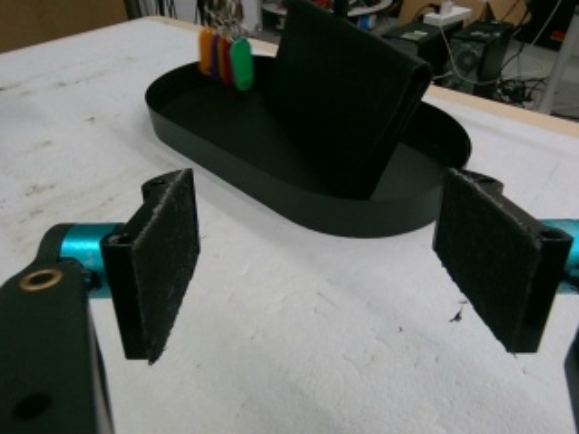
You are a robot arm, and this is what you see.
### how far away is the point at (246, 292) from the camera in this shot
That's 21.5 cm.

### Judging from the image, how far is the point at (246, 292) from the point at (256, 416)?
Close to 6.7 cm.

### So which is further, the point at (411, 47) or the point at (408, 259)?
The point at (411, 47) sits farther back.

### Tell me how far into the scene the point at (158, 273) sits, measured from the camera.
Looks like 8.5 cm.

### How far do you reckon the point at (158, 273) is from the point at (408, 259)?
Just about 17.5 cm.

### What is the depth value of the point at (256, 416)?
It's 16.4 cm away.

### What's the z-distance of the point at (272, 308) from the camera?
Somewhere near 20.6 cm.

